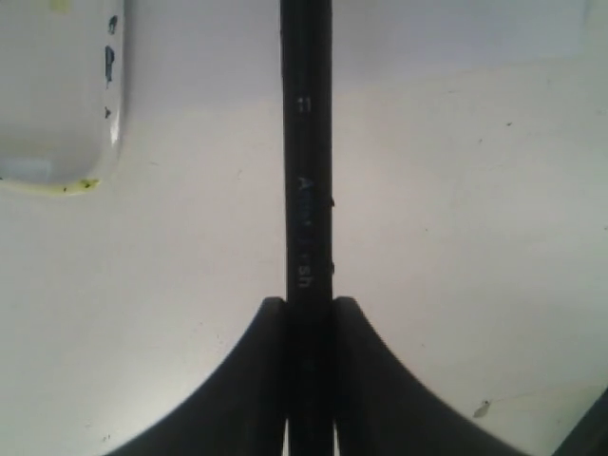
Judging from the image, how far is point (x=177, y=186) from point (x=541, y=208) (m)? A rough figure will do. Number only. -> 0.17
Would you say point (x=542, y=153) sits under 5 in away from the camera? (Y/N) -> N.
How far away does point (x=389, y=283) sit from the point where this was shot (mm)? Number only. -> 241
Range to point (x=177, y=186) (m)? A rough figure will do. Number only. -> 0.21
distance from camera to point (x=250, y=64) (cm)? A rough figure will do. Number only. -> 19
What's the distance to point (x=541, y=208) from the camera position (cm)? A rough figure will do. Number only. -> 22
